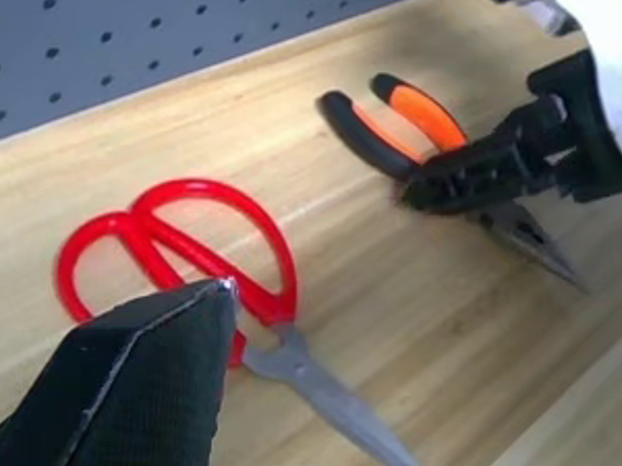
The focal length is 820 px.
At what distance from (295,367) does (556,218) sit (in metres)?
0.164

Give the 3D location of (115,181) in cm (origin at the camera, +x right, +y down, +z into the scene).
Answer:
(-8.2, -2.2, 36.5)

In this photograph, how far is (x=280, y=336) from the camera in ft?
1.076

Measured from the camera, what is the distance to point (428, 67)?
45.9 cm

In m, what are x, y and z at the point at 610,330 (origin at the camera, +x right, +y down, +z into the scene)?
(0.138, 0.046, 0.363)

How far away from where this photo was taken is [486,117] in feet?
1.448

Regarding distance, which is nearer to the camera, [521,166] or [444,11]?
[521,166]

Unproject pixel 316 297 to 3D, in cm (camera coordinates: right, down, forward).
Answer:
(0.3, 2.7, 34.6)

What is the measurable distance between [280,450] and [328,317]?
62 millimetres

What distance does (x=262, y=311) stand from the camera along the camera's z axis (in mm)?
332

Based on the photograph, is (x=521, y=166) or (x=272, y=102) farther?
(x=272, y=102)

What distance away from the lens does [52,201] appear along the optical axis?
351 millimetres

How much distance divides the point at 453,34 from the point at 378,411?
0.258 meters

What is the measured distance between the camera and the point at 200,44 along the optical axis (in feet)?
1.335

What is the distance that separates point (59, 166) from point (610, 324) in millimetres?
254

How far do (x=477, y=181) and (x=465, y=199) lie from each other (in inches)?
0.57

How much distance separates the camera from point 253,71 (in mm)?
429

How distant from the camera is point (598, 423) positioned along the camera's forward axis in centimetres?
33.1

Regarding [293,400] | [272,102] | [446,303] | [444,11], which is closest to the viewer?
[293,400]

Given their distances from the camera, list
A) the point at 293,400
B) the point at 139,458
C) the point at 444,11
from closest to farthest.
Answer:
the point at 139,458 < the point at 293,400 < the point at 444,11

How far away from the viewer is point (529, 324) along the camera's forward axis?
1.173 ft

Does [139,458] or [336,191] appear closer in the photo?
[139,458]

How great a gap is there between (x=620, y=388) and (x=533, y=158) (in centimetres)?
10.9
